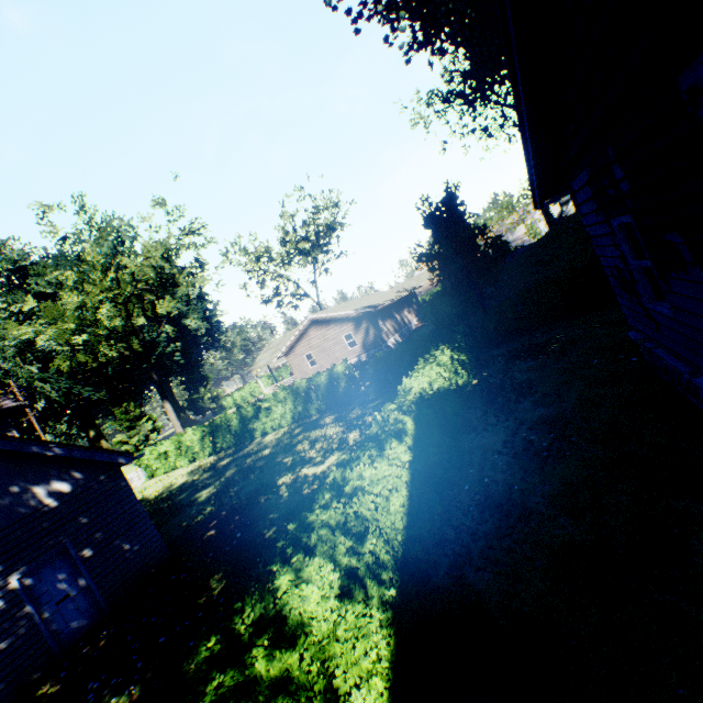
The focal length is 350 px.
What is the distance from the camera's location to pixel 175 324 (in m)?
73.1

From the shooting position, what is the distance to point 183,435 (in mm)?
26938

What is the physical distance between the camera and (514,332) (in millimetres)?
16781

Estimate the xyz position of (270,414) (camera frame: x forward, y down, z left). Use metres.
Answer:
(22.94, 4.12, 5.27)

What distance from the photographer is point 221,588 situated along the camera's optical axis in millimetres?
7793

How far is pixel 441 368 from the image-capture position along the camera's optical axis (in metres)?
10.5

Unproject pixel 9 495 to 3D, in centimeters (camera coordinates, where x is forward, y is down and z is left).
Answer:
(880, 361, 856)

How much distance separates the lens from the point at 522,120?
18.7ft

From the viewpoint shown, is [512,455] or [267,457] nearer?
[512,455]

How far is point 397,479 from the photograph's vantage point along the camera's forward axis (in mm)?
5582

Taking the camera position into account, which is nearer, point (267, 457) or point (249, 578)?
point (249, 578)

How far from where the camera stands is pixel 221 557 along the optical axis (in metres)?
9.31

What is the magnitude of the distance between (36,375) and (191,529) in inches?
2179

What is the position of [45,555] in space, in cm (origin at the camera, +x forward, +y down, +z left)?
(891, 517, 776)

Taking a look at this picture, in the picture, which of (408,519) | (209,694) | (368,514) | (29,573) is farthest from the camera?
(29,573)

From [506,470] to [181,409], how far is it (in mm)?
76278

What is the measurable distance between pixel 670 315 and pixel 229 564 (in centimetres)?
1035

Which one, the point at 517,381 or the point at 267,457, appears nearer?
the point at 517,381

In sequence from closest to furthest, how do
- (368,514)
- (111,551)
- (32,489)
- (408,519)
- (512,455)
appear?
(368,514)
(408,519)
(512,455)
(32,489)
(111,551)

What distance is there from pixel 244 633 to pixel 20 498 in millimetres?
9227

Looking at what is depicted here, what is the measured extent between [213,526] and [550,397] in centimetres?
1127

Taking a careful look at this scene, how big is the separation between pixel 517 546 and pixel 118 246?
68357mm

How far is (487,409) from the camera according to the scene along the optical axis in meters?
10.1
